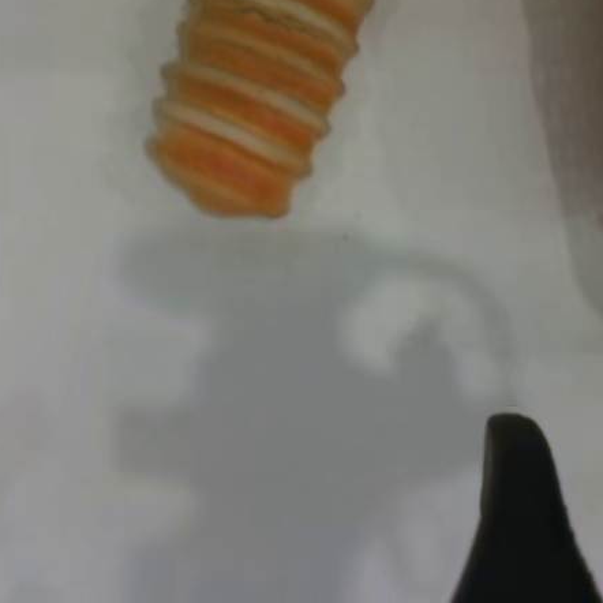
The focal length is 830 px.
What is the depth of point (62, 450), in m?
0.32
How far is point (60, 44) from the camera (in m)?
0.32
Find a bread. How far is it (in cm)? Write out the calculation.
Location: (269, 30)
Opposite edges: (180, 45), (343, 93)
Apparent span = √((343 - 180)² + (93 - 45)²) = 170 px
Real span ≈ 5.9 cm
Distance from the camera = focal length · real span / apparent span = 830 · 5.9 / 170 = 28.8 cm
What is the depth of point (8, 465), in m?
0.32
